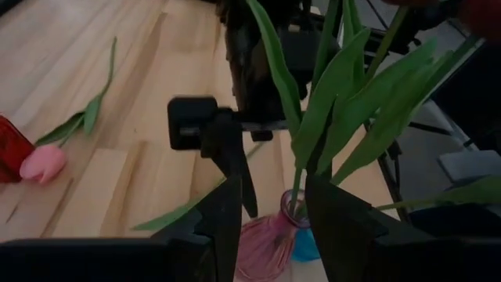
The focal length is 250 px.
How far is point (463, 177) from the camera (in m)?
0.736
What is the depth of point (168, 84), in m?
0.467
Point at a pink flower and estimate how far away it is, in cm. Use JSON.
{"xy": [44, 163], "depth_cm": 30.1}
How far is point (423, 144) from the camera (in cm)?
190.6
